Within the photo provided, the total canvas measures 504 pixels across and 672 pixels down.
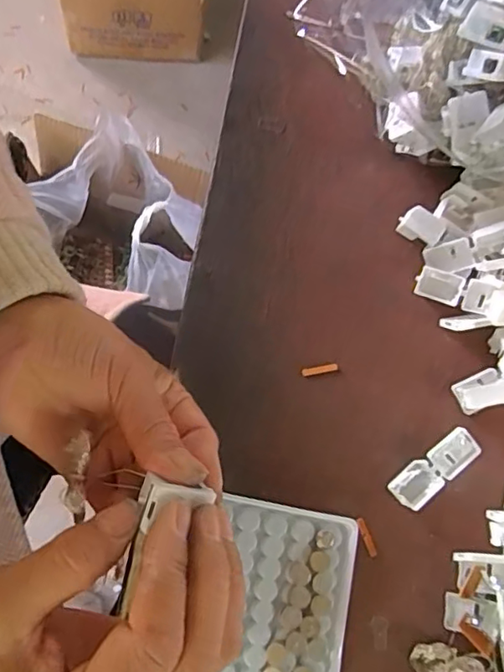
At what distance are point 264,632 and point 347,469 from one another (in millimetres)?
102

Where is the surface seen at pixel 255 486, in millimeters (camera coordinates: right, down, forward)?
(0, 87, 332)

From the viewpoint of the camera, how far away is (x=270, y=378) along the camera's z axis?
0.355 meters

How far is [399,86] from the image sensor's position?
0.356m

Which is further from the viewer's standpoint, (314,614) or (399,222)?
(399,222)

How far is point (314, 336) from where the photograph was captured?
1.186ft

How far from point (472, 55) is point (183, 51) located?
0.952 meters

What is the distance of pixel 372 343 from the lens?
1.204ft

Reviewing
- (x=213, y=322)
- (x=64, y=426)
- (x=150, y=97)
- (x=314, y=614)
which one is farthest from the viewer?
(x=150, y=97)

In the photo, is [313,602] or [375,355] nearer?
[313,602]

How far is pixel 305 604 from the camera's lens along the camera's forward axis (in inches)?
12.64

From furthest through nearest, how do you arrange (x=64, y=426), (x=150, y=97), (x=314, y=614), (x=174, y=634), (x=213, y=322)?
(x=150, y=97), (x=213, y=322), (x=314, y=614), (x=64, y=426), (x=174, y=634)

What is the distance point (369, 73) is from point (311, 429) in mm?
232

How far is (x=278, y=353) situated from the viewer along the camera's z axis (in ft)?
1.174

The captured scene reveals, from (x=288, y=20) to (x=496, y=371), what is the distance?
274mm

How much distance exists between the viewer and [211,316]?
359 mm

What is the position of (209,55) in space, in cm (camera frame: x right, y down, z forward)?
(-10.1, -63.0, 127.2)

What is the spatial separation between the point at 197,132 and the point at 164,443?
103.3 cm

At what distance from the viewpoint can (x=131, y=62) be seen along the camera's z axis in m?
1.152

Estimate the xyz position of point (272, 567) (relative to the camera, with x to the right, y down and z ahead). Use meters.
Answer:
(0.010, 0.131, 0.327)

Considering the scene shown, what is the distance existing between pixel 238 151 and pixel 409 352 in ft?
0.563

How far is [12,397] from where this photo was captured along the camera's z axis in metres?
0.246
